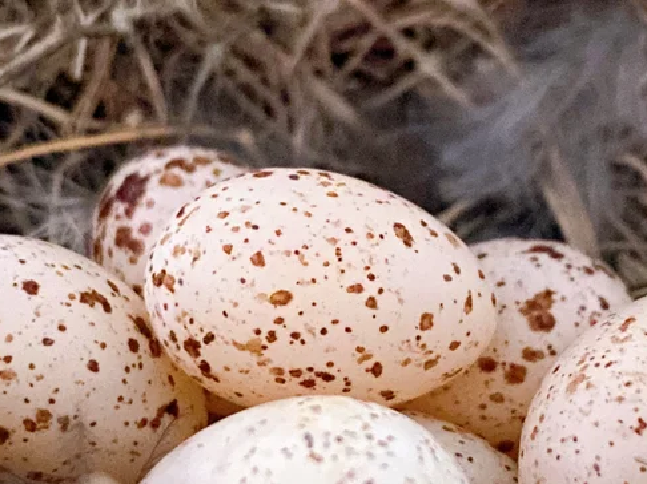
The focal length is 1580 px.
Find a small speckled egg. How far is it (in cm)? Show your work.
Pixel: (316, 291)
Opposite edges: (148, 273), (491, 310)
Span in pixels = √((491 - 148)² + (310 - 273)²) = 345 px
Actual span ≈ 1.7 cm
Depth = focal length · actual span / span in pixels = 1580 · 1.7 / 345 = 7.8 cm
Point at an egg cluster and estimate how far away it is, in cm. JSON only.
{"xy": [338, 379], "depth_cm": 7.9}
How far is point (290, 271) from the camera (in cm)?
7.7
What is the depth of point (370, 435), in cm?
7.0
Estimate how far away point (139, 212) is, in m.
0.091
